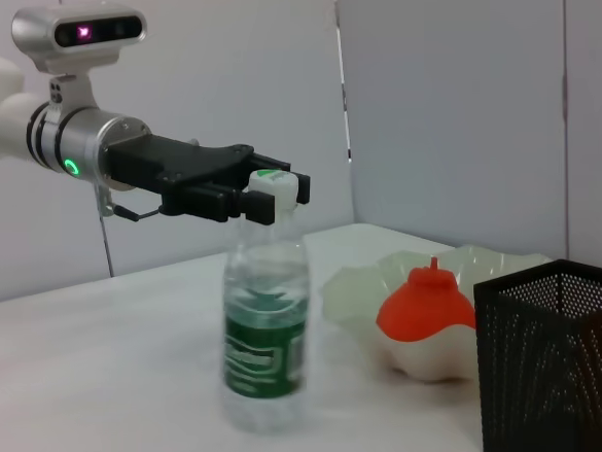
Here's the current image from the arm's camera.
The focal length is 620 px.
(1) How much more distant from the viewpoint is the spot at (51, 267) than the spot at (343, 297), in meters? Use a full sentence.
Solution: In this image, the spot at (51, 267) is behind the spot at (343, 297) by roughly 0.310 metres.
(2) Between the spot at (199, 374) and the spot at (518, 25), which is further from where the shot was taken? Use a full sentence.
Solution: Of the spot at (518, 25) and the spot at (199, 374), the camera is farther from the spot at (518, 25).
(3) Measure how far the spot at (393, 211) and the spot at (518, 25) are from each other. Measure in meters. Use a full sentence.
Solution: The real-world distance between the spot at (393, 211) and the spot at (518, 25) is approximately 0.358 metres.
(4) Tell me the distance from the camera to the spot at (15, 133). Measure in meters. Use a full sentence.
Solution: Judging by eye, the spot at (15, 133) is 0.454 metres from the camera.
